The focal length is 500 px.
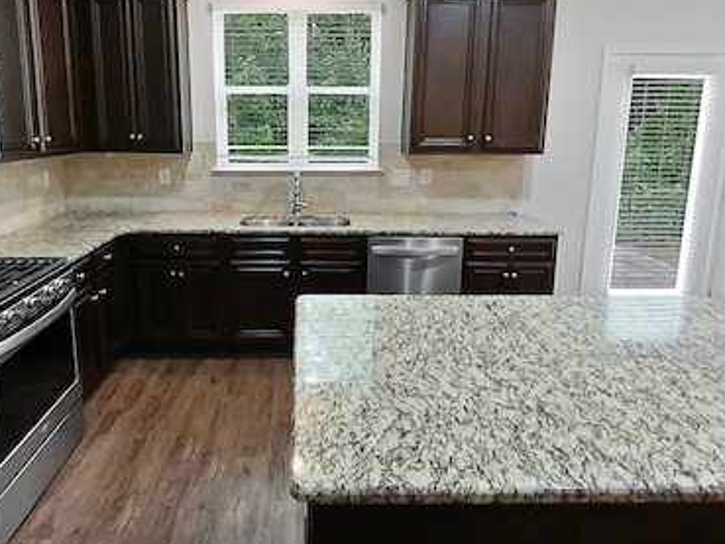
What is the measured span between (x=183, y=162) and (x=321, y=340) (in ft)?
8.15

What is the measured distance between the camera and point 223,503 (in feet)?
7.20

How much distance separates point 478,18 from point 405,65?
0.56 metres

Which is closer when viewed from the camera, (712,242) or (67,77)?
(67,77)

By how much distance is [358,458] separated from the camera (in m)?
1.07

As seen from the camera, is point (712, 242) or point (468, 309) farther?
point (712, 242)

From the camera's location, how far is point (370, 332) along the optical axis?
1.72 meters

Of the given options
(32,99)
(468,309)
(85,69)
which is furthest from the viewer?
(85,69)

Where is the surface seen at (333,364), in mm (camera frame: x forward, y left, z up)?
(1485, 98, -255)

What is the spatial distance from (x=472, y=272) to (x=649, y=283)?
5.55ft

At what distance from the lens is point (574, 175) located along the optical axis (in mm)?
3916

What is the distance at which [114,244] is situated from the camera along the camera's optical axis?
2.98m

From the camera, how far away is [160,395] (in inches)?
115

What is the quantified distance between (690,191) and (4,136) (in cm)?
460

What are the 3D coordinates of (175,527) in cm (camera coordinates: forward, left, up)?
(206, 76, -100)

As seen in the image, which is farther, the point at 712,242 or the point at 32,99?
the point at 712,242

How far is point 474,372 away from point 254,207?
260cm

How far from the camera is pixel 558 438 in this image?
1.19 meters

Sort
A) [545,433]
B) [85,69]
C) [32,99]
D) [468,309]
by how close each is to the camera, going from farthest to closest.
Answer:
[85,69] → [32,99] → [468,309] → [545,433]

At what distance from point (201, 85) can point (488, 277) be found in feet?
7.99

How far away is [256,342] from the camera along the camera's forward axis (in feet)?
11.1

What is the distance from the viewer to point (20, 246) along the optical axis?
2545 millimetres

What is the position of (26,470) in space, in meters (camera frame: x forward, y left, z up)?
(1.98, 1.37, -0.79)
